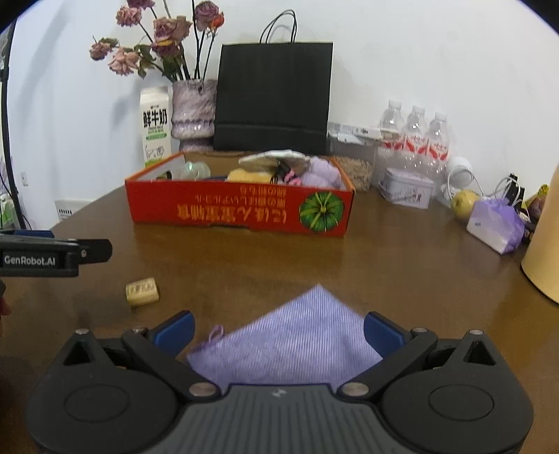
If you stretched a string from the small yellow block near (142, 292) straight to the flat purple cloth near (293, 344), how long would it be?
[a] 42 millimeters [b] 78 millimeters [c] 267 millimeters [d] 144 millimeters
[d]
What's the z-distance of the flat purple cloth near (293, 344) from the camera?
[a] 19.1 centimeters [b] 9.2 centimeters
[a]
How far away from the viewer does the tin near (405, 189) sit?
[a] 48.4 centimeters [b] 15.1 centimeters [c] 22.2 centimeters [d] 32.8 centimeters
[a]
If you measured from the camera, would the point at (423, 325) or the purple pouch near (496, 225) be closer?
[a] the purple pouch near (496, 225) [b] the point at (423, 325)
[b]
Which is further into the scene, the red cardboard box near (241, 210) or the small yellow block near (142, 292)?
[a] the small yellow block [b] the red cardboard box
[b]
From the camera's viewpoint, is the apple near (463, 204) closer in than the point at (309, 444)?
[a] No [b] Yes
[a]
